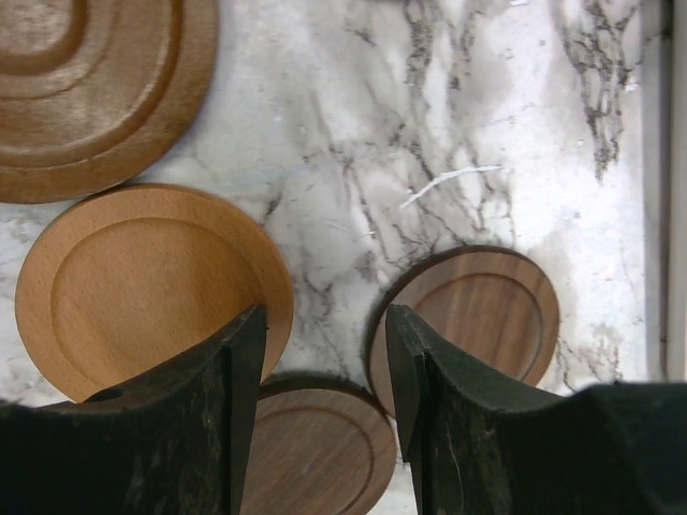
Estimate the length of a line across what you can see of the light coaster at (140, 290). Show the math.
Physical span ~ 8.6 cm
Edge pixels: (15, 304), (287, 272)
Span in the image = sqrt((287 - 15)**2 + (304 - 272)**2) = 274 px
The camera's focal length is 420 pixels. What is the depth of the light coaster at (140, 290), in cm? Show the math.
Distance from the camera = focal length * physical span / span in the image = 420 * 8.6 / 274 = 13.2 cm
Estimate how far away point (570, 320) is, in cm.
19.7
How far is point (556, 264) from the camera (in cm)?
18.4
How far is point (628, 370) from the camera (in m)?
0.217
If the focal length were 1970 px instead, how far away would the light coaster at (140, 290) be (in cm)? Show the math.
Distance from the camera = focal length * physical span / span in the image = 1970 * 8.6 / 274 = 61.8 cm
